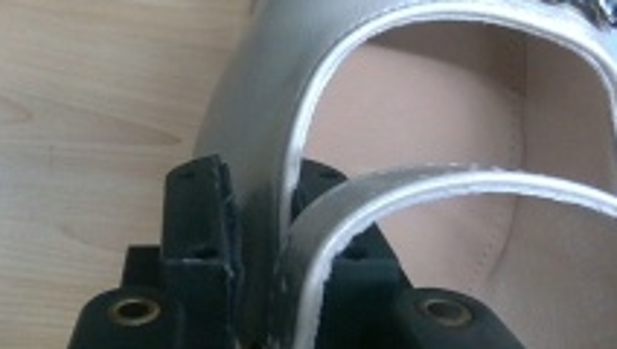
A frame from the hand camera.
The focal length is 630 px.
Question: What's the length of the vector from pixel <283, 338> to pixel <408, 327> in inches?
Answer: About 0.7 inches, straight-line.

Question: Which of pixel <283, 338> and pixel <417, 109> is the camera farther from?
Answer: I think pixel <417, 109>.

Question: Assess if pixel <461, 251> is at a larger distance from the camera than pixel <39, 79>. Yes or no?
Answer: No

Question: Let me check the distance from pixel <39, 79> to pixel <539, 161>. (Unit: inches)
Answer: It comes to 8.1 inches.

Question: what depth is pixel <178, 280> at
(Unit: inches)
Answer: It's 3.1 inches away.

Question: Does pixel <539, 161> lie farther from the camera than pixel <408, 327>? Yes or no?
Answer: Yes

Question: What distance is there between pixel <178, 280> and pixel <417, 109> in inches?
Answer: That's roughly 4.0 inches.

